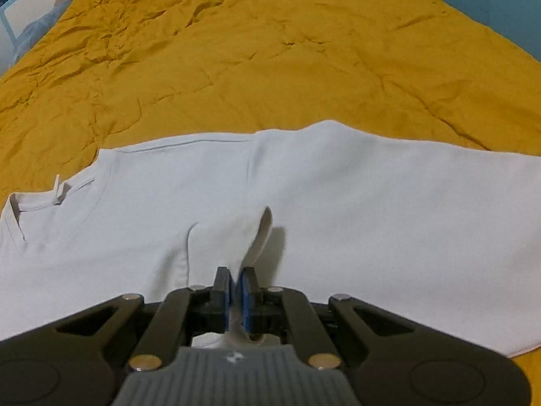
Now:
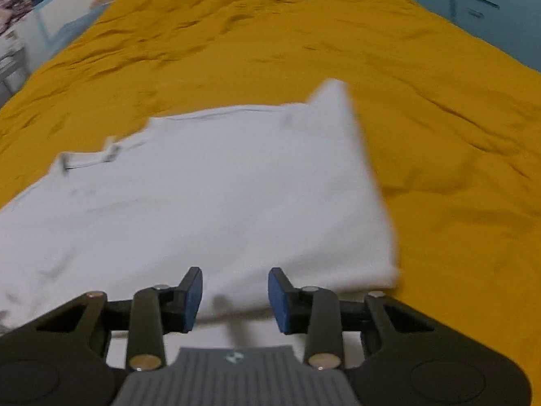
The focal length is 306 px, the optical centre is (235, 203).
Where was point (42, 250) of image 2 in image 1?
[1, 318]
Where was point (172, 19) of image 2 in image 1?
[138, 11]
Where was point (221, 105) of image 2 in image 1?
[181, 128]
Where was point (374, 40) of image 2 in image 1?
[365, 29]
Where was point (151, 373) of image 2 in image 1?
on the gripper
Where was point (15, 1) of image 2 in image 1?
out of view
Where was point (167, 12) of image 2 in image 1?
[132, 2]
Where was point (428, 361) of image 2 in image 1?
on the gripper
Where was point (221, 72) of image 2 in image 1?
[183, 78]
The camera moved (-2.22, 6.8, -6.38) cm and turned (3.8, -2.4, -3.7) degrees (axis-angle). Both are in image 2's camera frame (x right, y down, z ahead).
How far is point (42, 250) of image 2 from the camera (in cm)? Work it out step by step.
Match in image 1: (1, 318)
Lens distortion: too large to triangulate
Depth by eye ~ 30.1 cm
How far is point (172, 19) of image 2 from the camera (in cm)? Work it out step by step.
Match in image 1: (138, 11)
Lens distortion: too large to triangulate
Depth by eye ~ 99.4 cm
